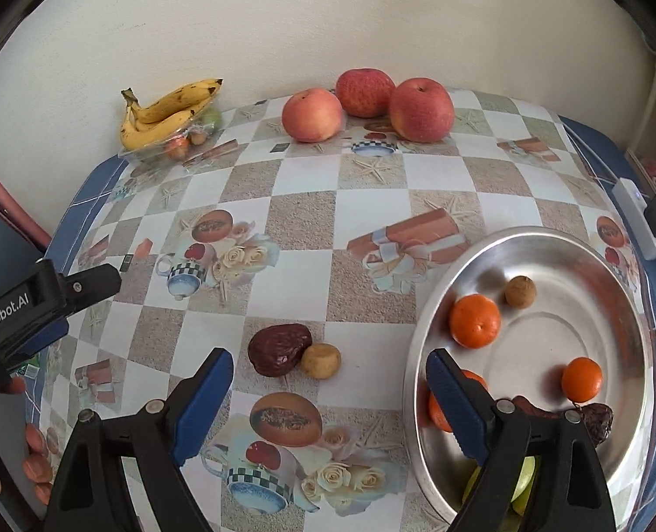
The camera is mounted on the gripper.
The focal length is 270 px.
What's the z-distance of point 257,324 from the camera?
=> 20.0 cm or so.
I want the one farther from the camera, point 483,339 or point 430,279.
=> Looks like point 430,279.
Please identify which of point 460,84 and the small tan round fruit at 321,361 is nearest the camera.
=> The closer one is the small tan round fruit at 321,361.
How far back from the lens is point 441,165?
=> Estimated at 24.1 cm.
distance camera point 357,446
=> Approximately 14.4 cm.
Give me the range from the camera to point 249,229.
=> About 24.7 cm.
